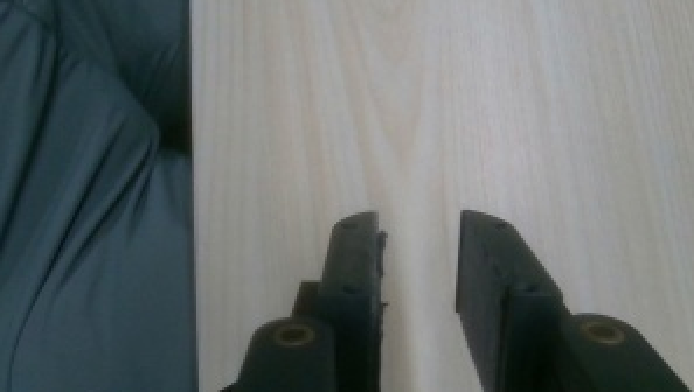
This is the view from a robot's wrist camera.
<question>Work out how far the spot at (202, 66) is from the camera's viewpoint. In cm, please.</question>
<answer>approximately 16.5 cm</answer>
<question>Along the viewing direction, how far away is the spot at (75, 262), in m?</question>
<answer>approximately 0.204 m</answer>
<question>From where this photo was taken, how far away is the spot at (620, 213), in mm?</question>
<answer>approximately 150 mm</answer>
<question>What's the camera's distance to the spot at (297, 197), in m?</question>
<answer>approximately 0.155 m</answer>
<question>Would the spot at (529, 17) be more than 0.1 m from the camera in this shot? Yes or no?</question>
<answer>yes</answer>
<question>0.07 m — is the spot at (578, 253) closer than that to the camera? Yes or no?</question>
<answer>no</answer>
